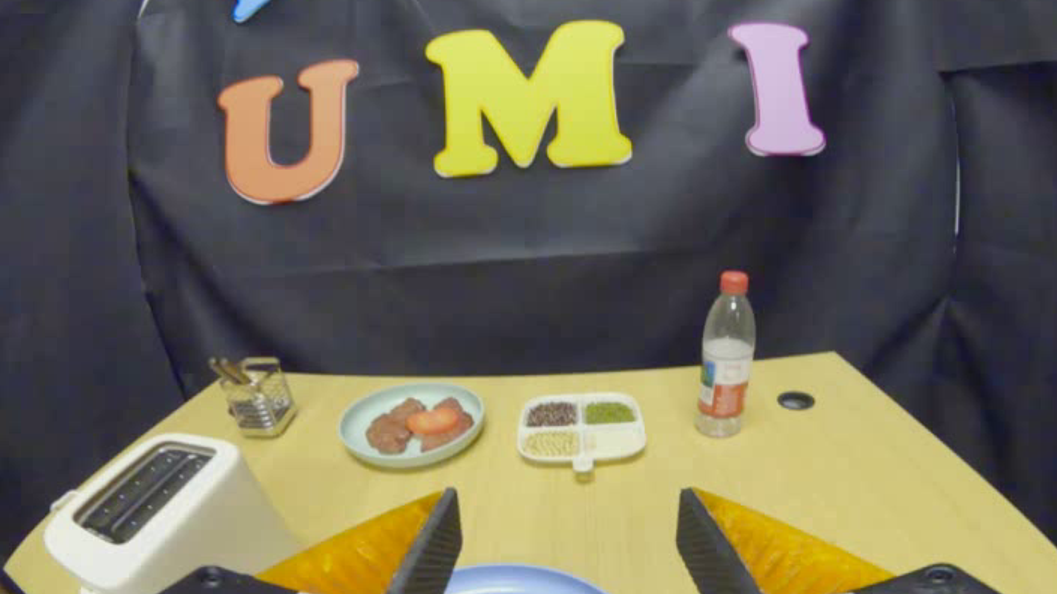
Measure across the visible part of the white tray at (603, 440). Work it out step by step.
Actual size ≈ 15.9 cm
Edge pixels: (516, 438), (644, 430)
Apparent size = √((644 − 516)² + (438 − 430)²) = 128 px
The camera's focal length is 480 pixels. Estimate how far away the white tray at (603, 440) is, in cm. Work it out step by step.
Distance = focal length × actual size ÷ apparent size = 480 × 15.9 ÷ 128 = 59.6 cm
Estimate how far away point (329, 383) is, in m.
0.739
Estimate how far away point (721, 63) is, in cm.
78.6
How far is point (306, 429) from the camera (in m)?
0.583
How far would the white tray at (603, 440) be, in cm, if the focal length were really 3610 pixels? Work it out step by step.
Distance = focal length × actual size ÷ apparent size = 3610 × 15.9 ÷ 128 = 448.4 cm
